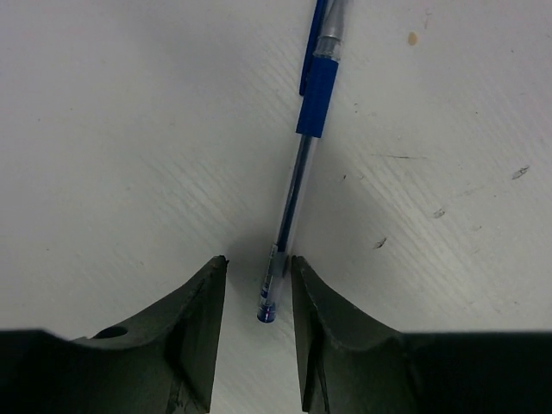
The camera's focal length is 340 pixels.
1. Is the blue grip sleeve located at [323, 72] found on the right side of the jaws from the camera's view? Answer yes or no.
yes
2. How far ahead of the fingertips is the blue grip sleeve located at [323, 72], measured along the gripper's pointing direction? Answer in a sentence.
Moving straight along its axis, the tool tip reaches the level of the blue grip sleeve located at [323, 72] after 4.4 centimeters.
